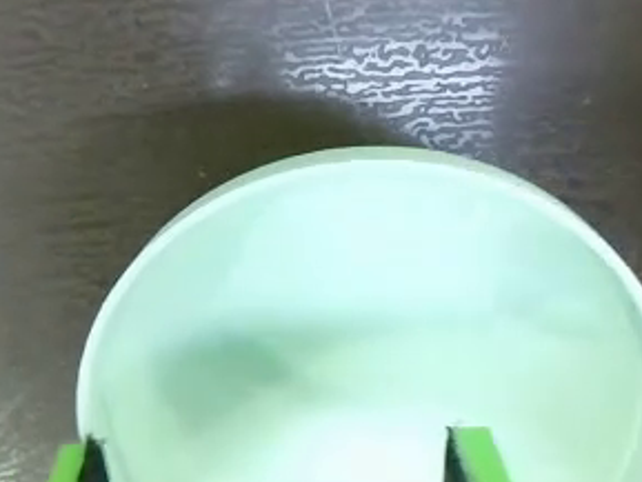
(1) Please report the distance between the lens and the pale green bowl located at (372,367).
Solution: About 17.8 cm.
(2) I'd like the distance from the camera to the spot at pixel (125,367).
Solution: About 15.9 cm.
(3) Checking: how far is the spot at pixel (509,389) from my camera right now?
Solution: About 17.9 cm.
